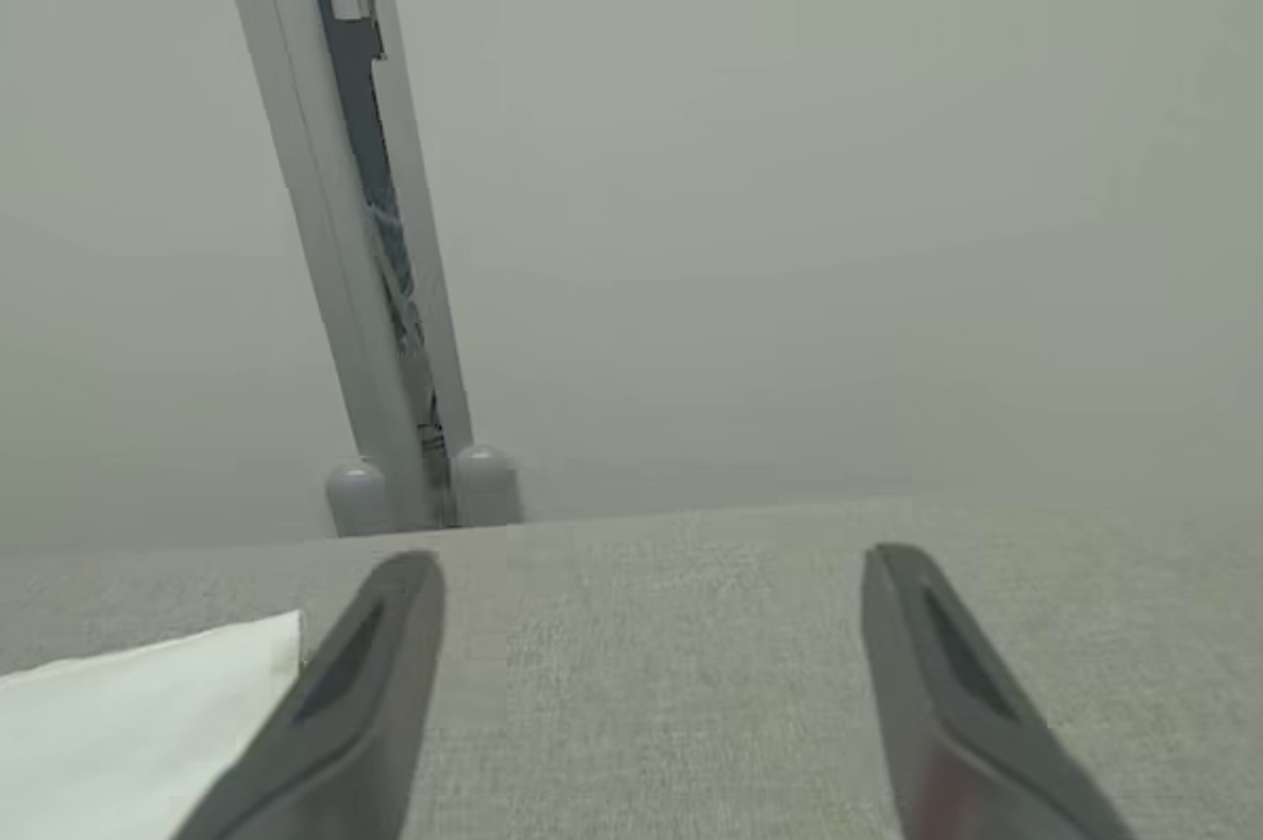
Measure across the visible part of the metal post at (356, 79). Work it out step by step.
Real size ≈ 7.5 cm
Endpoints: (262, 100), (408, 68)
Size in the image = sqrt((408 - 262)^2 + (100 - 68)^2) = 149 px
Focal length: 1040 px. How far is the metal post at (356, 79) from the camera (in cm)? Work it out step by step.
Depth = focal length * real size / size in the image = 1040 * 7.5 / 149 = 52.3 cm
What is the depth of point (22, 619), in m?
0.318
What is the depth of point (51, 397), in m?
0.602
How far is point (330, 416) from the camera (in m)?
0.623
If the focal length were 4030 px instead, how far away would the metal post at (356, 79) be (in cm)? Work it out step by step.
Depth = focal length * real size / size in the image = 4030 * 7.5 / 149 = 202.9 cm
